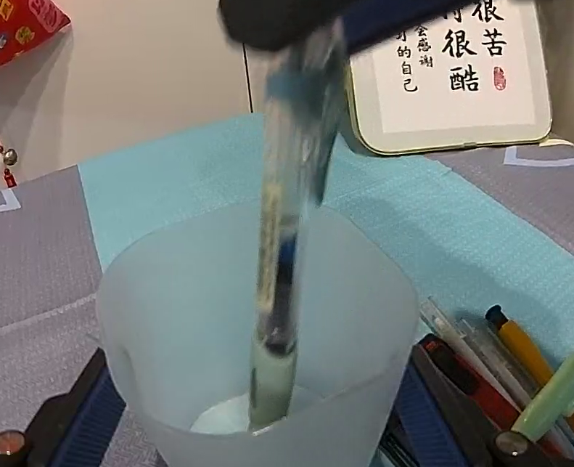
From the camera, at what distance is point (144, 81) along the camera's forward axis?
0.553 m

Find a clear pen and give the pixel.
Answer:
(281, 273)

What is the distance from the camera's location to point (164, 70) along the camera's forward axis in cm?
55.5

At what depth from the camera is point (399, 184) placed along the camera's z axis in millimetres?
307

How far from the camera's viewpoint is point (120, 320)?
107 millimetres

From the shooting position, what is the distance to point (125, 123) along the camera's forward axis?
0.572 metres

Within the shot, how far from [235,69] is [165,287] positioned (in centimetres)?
54.0

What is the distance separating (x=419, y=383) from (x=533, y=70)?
353 mm

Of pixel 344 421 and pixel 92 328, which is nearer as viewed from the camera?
pixel 344 421

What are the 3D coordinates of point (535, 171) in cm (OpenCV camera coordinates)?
(19.9, -4.9, 31.4)

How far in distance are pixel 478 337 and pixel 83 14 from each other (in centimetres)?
54.5

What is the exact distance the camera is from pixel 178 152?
374mm

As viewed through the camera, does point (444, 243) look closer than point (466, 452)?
No

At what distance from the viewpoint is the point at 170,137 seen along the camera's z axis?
0.400m

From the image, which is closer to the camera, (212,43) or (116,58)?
(116,58)

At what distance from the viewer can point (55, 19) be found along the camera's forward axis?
433 mm

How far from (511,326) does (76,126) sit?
560 millimetres

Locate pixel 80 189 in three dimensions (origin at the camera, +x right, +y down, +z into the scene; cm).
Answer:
(-16.9, -3.7, 33.7)
